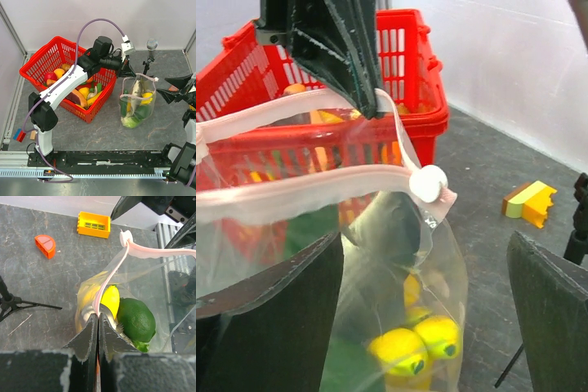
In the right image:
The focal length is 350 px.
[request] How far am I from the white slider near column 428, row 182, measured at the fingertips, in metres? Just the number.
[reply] 0.029
